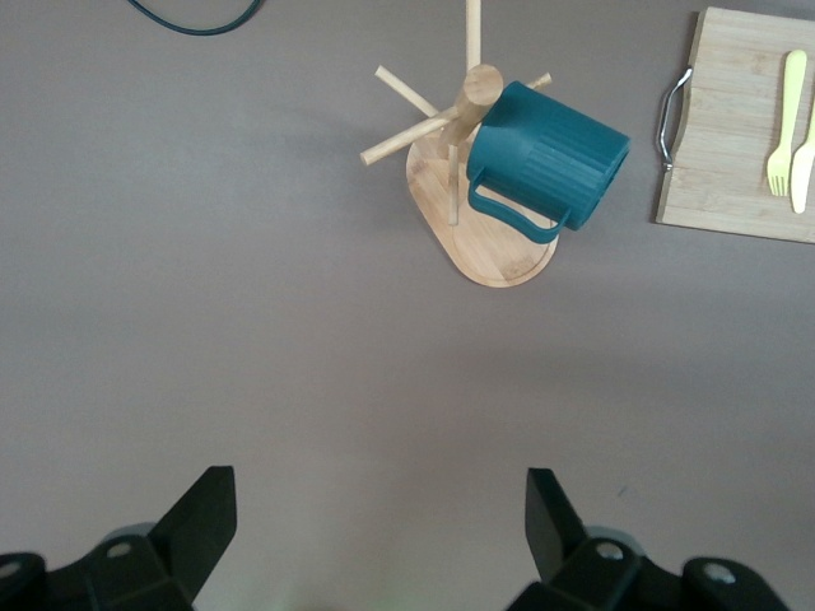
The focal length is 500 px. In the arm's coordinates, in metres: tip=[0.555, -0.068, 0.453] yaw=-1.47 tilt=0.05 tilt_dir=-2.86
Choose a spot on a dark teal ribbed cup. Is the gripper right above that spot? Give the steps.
Dark teal ribbed cup: at (553, 159)
Where the gripper would land: (400, 309)
Gap right in the picture ~ 0.111 m
Gap up in the picture ~ 0.137 m
Picture right, in the arm's axes = (cos(yaw), sin(yaw)) = (cos(-1.47), sin(-1.47)) = (0.101, -0.995)
Picture up, in the arm's axes = (-sin(yaw), cos(yaw)) = (0.995, 0.101)
Move = gap right * picture right + gap up * picture up = 0.111 * (0.101, -0.995) + 0.137 * (0.995, 0.101) = (0.148, -0.097) m
Target = tip + move = (0.555, -0.068) + (0.148, -0.097) = (0.703, -0.165) m
Distance to move = sqrt(0.148**2 + (-0.097)**2) = 0.177 m
Lined up (within 0.02 m)? 0.177 >= 0.02, so no
